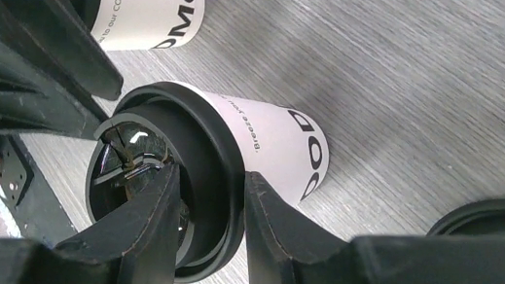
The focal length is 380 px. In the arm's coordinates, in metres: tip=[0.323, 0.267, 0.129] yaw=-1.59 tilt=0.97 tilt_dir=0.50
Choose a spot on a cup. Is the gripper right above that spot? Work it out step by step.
Cup: at (138, 1)
Going straight down, the gripper lands at: (212, 178)
Gap right in the image ≈ -0.090 m
Gap up in the image ≈ 0.090 m
Image right, in the arm's axes = (cos(yaw), sin(yaw)) = (cos(-1.59), sin(-1.59)) = (-0.019, -1.000)
Image up, in the arm's axes = (-sin(yaw), cos(yaw)) = (1.000, -0.019)
Move = gap right × image right + gap up × image up = -0.090 × (-0.019, -1.000) + 0.090 × (1.000, -0.019) = (0.092, 0.088) m
Target = tip + move = (0.323, 0.267) + (0.092, 0.088) = (0.415, 0.355) m
Length of the move = √(0.092² + 0.088²) = 0.127 m
Lined up (within 0.02 m)? 0.127 ≥ 0.02, so no
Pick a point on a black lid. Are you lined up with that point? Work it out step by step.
Black lid: at (504, 215)
Going straight down, the gripper lands at: (212, 178)
Gap right in the image ≈ 0.095 m
Gap up in the image ≈ -0.023 m
Image right, in the arm's axes = (cos(yaw), sin(yaw)) = (cos(-1.59), sin(-1.59)) = (-0.019, -1.000)
Image up, in the arm's axes = (-sin(yaw), cos(yaw)) = (1.000, -0.019)
Move = gap right × image right + gap up × image up = 0.095 × (-0.019, -1.000) + (-0.023) × (1.000, -0.019) = (-0.025, -0.095) m
Target = tip + move = (0.323, 0.267) + (-0.025, -0.095) = (0.298, 0.172) m
Length of the move = √((-0.025)² + (-0.095)²) = 0.098 m
Lined up (within 0.02 m)? 0.098 ≥ 0.02, so no
